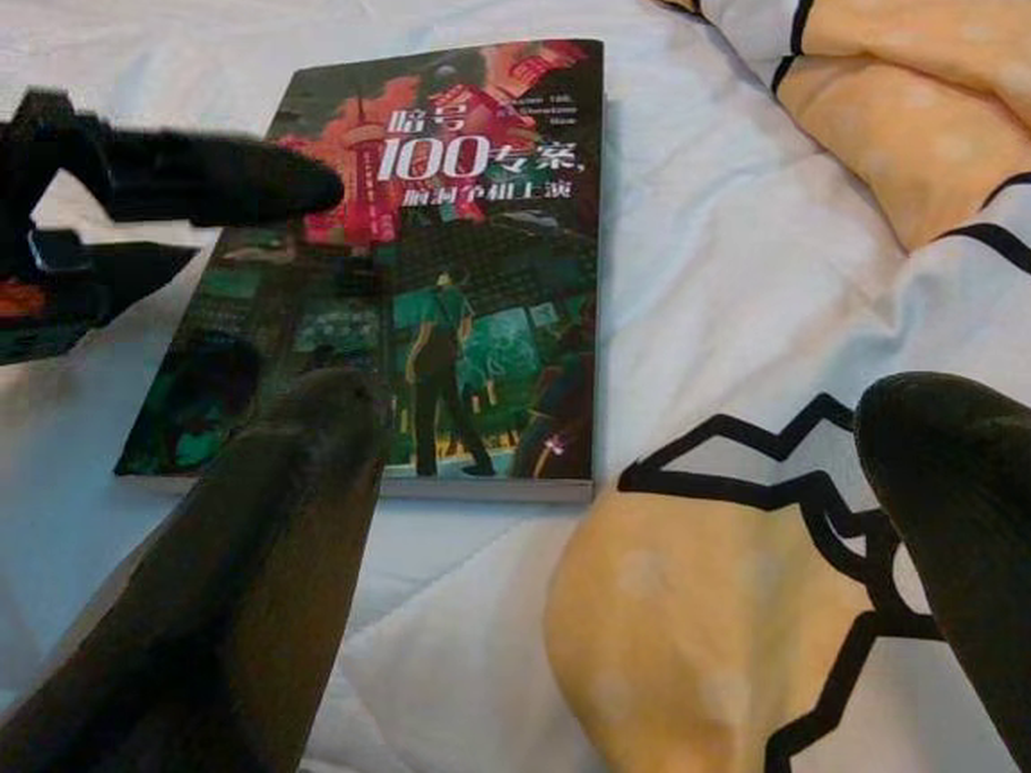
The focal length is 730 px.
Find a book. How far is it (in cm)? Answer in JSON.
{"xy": [404, 253], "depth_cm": 24.7}
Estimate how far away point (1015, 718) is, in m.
0.074
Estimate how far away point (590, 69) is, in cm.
29.3
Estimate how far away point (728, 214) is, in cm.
26.5
